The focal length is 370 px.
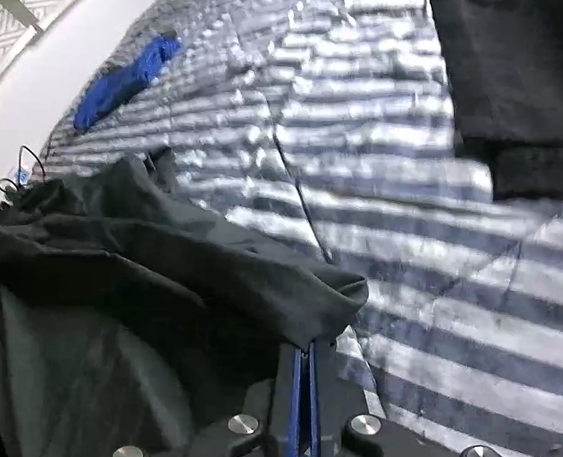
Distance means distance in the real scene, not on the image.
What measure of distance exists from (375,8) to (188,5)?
0.634m

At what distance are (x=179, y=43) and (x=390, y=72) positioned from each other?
42.9 cm

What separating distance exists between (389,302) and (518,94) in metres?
0.132

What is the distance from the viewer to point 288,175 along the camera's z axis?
22.9 cm

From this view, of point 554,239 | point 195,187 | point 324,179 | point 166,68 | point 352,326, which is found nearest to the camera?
point 554,239

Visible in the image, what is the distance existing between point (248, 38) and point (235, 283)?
352mm

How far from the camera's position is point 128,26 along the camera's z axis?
0.878m

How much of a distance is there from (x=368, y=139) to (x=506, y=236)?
0.101 meters

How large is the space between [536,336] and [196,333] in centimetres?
15.4

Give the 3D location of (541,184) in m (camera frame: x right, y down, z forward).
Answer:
(0.112, -0.021, 0.132)

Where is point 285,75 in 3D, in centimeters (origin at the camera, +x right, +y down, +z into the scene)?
(0.2, -13.2, 30.0)

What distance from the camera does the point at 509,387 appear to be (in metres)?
0.107

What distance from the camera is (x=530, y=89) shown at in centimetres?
15.5

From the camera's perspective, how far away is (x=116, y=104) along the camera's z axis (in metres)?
0.525

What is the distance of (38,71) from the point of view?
0.720 m

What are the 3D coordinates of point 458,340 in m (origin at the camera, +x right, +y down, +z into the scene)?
(0.069, 0.043, 0.128)

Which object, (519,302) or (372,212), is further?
(372,212)

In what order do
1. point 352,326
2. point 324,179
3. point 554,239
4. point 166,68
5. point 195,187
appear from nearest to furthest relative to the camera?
point 554,239 → point 352,326 → point 324,179 → point 195,187 → point 166,68

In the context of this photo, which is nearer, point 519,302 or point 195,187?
point 519,302

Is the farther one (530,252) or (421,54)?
(421,54)

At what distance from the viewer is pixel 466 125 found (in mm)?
172

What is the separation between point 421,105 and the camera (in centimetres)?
19.9

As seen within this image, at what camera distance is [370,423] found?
7.3 cm
